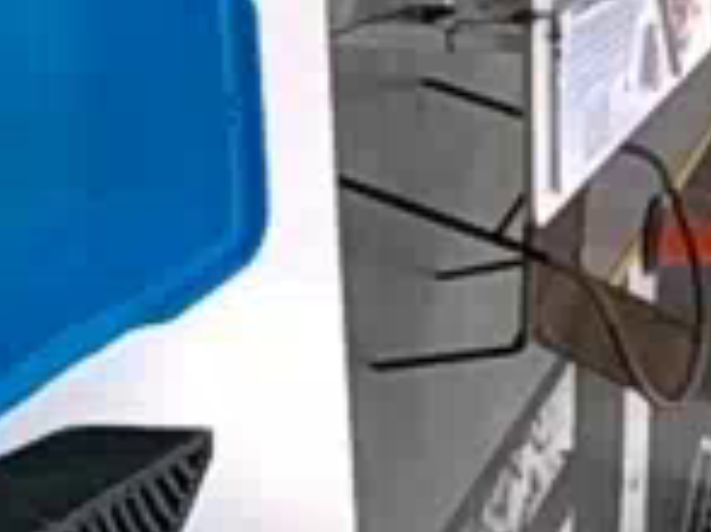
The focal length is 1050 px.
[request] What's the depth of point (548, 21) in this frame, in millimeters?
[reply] 1171 mm
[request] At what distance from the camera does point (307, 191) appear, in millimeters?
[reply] 685 mm
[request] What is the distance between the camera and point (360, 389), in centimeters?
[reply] 255.8 cm
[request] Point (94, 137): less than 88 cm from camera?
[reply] Yep
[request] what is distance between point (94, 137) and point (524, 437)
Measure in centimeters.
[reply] 339.9 cm
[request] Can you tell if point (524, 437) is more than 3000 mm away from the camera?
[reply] Yep
